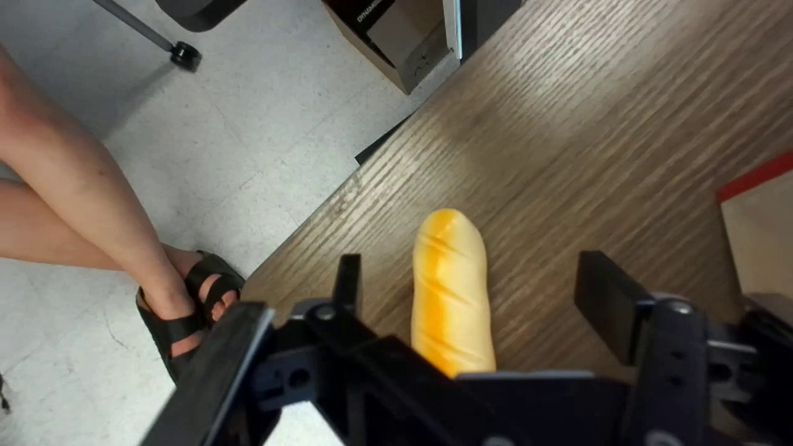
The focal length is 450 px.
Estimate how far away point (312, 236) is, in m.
0.214
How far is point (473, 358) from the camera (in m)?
0.169
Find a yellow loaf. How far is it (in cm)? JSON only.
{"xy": [450, 327], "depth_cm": 17.1}
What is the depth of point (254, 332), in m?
0.106
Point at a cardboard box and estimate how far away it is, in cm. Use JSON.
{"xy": [394, 30], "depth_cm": 74.9}
